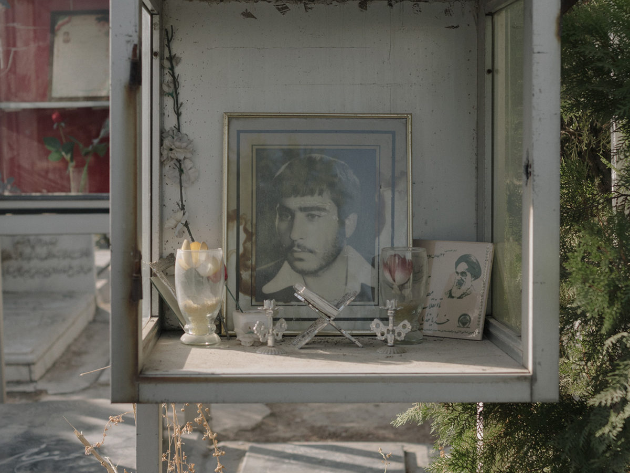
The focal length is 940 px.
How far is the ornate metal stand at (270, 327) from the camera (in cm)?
171.9
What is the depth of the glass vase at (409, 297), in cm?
172.9
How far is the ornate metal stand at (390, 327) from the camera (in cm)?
170.1
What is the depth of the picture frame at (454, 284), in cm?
181.1
